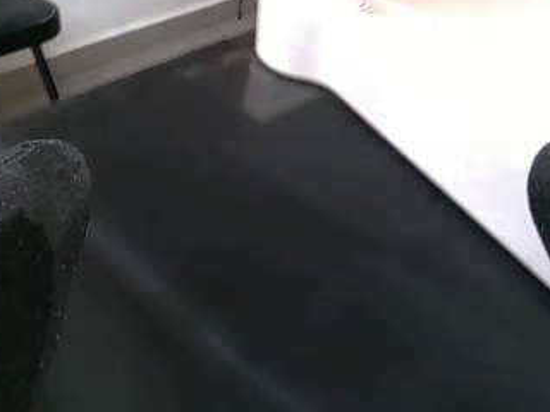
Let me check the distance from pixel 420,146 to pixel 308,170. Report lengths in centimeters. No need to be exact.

It comes to 5 cm.

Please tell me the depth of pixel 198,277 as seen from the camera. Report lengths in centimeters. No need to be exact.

It's about 24 cm away.

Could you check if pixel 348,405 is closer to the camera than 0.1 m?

No

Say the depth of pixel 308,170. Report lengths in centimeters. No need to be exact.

That's 29 cm.

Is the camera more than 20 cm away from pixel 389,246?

Yes

